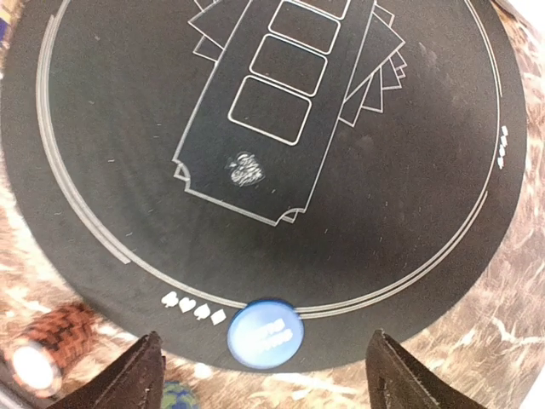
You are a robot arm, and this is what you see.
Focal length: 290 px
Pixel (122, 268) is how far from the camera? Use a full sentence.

From where the picture was taken, pixel (122, 268) is about 17 centimeters away.

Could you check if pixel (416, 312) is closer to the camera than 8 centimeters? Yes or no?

No

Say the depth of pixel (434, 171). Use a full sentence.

Looking through the camera, pixel (434, 171) is about 19 centimeters away.

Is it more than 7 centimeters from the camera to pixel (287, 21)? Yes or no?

Yes

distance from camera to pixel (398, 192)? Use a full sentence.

Pixel (398, 192) sits 19 centimeters from the camera.

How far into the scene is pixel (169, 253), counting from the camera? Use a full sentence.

Pixel (169, 253) lies at roughly 17 centimeters from the camera.

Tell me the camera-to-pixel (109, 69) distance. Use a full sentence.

From the lens, pixel (109, 69) is about 16 centimeters away.

